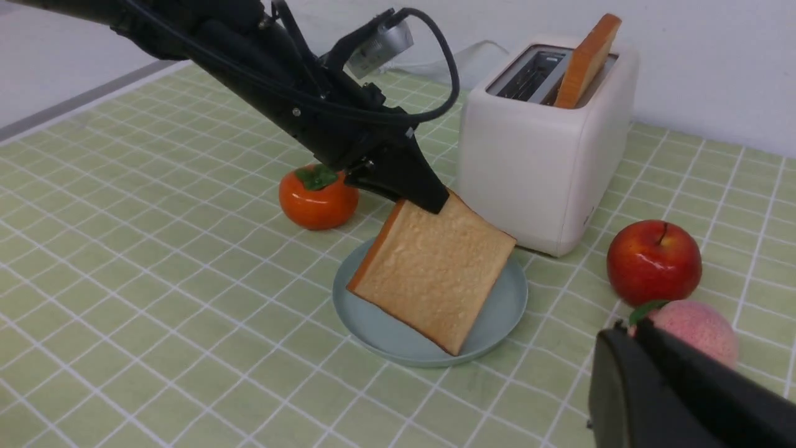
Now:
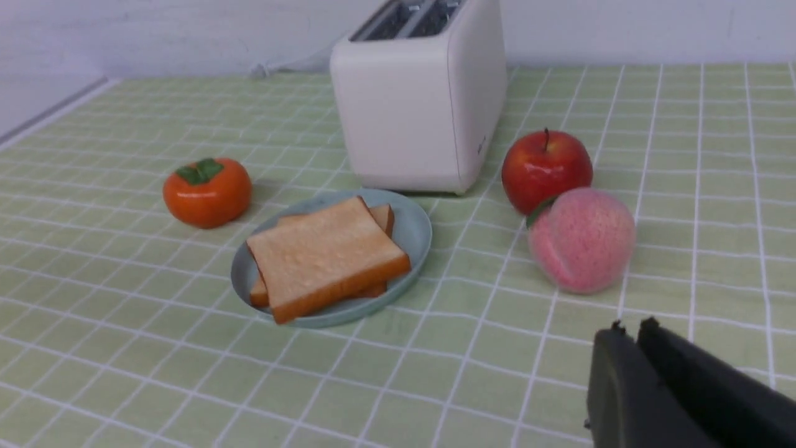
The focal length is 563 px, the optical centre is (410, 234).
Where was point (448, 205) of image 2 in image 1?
[543, 263]
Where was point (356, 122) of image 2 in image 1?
[477, 172]
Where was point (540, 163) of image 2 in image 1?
[652, 257]
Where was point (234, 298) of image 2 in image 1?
[330, 312]
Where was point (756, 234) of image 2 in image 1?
out of view
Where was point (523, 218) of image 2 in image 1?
[619, 300]
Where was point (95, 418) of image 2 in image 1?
[195, 403]
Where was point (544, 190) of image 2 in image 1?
[650, 284]
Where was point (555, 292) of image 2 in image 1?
hidden
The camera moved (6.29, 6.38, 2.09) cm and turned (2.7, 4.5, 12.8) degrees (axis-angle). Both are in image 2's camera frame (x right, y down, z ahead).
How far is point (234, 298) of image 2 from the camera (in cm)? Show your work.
Same point in image 1: (330, 312)
Lens distortion: small
With the camera's turn undone = (330, 312) rotated by (-2.7, -4.5, -12.8) degrees = (307, 361)
Disparity in x = 307 − 234 = 73 px
Pixels from centre = 307 − 410 = -103 px
Depth = (focal length × move right − pixels from centre × move ahead) ÷ disparity = (563 × 6.29 − (-103) × 2.09) ÷ 73 = (3541.27 − (-215.27)) ÷ 73 = 3756.54 ÷ 73 = 51.5 cm
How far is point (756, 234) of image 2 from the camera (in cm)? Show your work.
Same point in image 1: out of view, so can't triangulate
Estimated depth ≈ 47.4 cm
